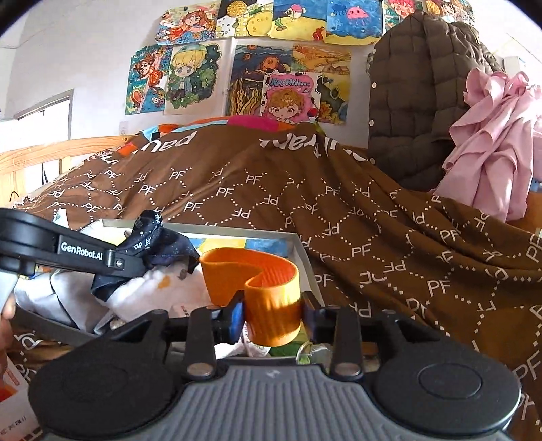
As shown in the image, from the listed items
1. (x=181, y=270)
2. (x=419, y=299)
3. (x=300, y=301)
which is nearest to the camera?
(x=300, y=301)

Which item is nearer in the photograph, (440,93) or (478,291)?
(478,291)

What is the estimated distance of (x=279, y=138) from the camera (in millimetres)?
631

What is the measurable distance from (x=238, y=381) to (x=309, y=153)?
0.578 m

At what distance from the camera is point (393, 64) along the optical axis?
590mm

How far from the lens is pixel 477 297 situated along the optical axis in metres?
0.214

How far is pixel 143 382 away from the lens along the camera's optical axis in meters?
0.046

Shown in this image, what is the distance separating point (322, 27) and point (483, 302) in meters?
1.180

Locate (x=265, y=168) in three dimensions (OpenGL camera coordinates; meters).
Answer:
(-0.021, 0.154, -0.564)

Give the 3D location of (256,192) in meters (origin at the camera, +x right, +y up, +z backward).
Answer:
(-0.038, 0.089, -0.520)

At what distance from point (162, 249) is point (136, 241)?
25 mm

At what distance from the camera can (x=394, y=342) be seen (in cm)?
6.4

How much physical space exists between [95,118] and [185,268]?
142.4cm

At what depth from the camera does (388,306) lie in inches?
9.67

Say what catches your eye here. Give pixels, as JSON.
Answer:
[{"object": "orange ribbed band", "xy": [257, 281]}]

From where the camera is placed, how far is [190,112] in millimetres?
1011

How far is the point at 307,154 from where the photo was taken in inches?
22.59

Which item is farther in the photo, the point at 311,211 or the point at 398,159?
the point at 398,159
